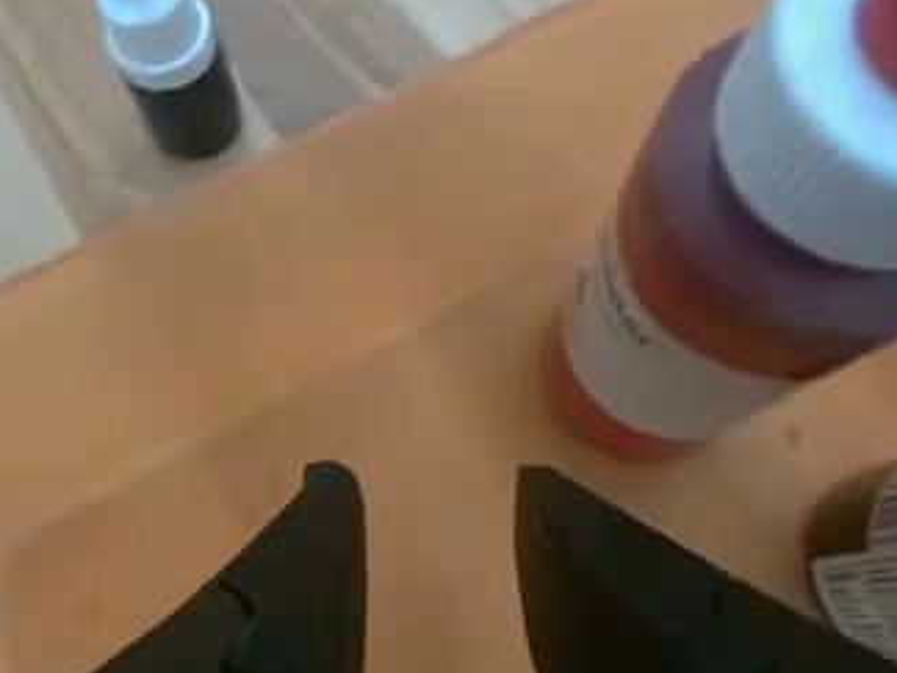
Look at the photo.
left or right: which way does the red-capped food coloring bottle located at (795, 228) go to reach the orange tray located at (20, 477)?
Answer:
Left
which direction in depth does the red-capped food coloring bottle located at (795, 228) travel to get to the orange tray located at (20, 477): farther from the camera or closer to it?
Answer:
Farther
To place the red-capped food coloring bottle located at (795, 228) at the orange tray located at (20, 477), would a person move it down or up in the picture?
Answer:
Down
